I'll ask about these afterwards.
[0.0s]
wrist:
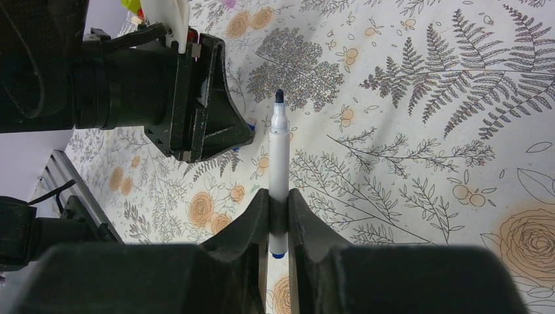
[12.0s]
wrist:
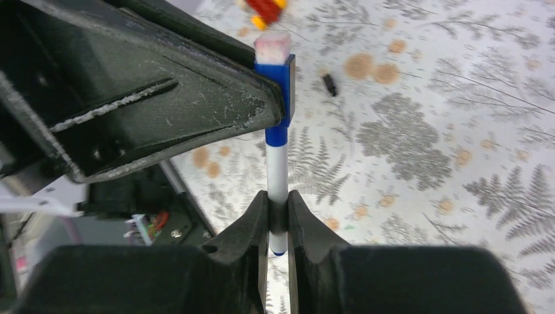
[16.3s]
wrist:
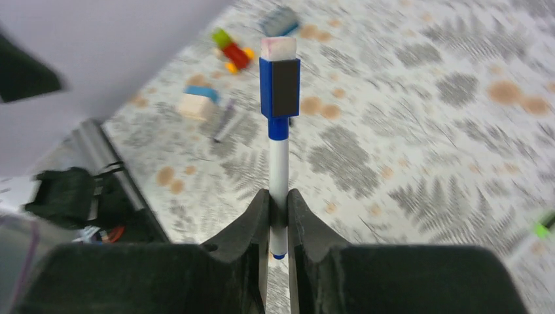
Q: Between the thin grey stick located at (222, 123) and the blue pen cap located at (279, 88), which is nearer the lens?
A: blue pen cap
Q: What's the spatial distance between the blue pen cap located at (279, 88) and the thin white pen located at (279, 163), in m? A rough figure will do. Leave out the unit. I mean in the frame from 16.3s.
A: 0.03
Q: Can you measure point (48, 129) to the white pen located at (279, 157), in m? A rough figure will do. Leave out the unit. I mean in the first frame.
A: 0.15
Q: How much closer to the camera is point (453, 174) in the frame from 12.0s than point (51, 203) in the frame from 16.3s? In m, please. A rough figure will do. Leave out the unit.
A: 0.09
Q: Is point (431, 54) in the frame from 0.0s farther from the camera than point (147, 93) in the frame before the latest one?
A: Yes.
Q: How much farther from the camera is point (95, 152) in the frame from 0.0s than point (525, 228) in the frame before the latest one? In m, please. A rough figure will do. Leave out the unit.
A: 0.24
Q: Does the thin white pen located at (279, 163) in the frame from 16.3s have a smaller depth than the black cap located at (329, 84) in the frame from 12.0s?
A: Yes.
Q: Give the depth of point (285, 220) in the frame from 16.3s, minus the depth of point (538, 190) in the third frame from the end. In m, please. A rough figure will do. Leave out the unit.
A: -0.03
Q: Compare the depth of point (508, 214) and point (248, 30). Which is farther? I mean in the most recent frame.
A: point (248, 30)
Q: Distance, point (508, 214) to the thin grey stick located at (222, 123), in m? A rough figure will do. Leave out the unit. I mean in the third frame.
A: 0.46
